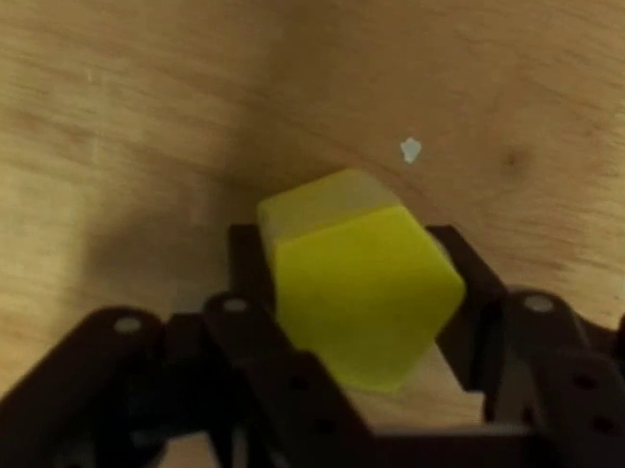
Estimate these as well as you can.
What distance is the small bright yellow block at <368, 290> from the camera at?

14 centimeters

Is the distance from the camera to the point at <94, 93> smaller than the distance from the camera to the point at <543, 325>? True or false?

false

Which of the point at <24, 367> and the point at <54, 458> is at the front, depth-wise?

the point at <54, 458>

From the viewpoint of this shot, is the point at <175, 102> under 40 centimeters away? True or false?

true

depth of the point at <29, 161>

16 centimeters

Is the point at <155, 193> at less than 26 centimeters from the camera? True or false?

true

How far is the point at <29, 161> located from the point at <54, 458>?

9 centimeters

